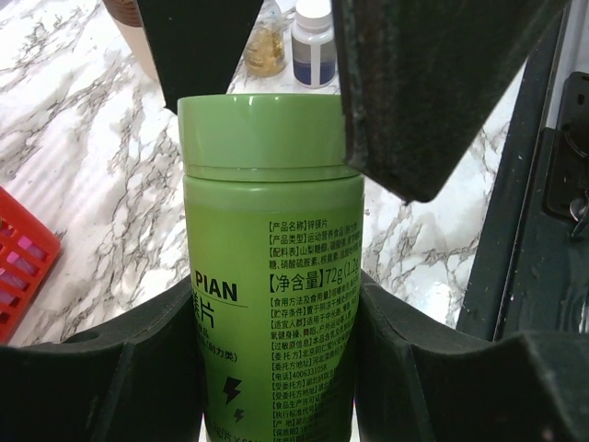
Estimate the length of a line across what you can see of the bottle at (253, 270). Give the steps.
True span ≈ 4.4 cm
Endpoints: (191, 275), (359, 262)
Span in pixels = √((359 − 191)² + (275 − 262)²) = 169 px
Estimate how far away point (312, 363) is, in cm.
9.0
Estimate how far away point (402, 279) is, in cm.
32.6
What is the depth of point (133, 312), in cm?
9.2
